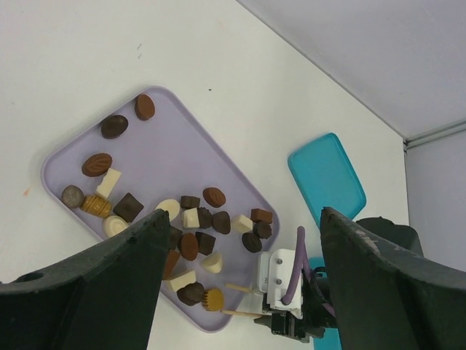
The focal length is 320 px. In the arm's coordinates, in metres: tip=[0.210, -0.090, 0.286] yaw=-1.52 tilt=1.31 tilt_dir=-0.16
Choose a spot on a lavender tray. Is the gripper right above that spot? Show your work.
Lavender tray: at (171, 162)
Going straight down, the gripper lands at: (98, 260)
Error right in the picture ≈ 0.077 m
Error up in the picture ≈ 0.137 m
Picture right, in the arm's axes = (cos(yaw), sin(yaw)) = (cos(-1.52), sin(-1.52)) = (0.051, -0.999)
Picture up, in the arm's axes = (-sin(yaw), cos(yaw)) = (0.999, 0.051)
Move = error right × picture right + error up × picture up = 0.077 × (0.051, -0.999) + 0.137 × (0.999, 0.051) = (0.141, -0.070) m
Goal = tip + move = (0.210, -0.090) + (0.141, -0.070) = (0.351, -0.160) m
Length of the move = √(0.141² + (-0.070)²) = 0.157 m
Lined up (within 0.02 m)? 0.157 ≥ 0.02, so no
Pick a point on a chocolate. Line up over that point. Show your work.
Chocolate: at (113, 125)
Going straight down, the gripper lands at: (98, 260)
Error right in the picture ≈ -0.010 m (as if seen from straight overhead; perspective puts the point's pixel right of the landing spot)
Error up in the picture ≈ 0.159 m
Picture right, in the arm's axes = (cos(yaw), sin(yaw)) = (cos(-1.52), sin(-1.52)) = (0.051, -0.999)
Picture up, in the arm's axes = (-sin(yaw), cos(yaw)) = (0.999, 0.051)
Move = error right × picture right + error up × picture up = -0.010 × (0.051, -0.999) + 0.159 × (0.999, 0.051) = (0.158, 0.018) m
Goal = tip + move = (0.210, -0.090) + (0.158, 0.018) = (0.368, -0.072) m
Length of the move = √(0.158² + 0.018²) = 0.159 m
Lined up to begin with (within 0.02 m)? 0.159 ≥ 0.02, so no
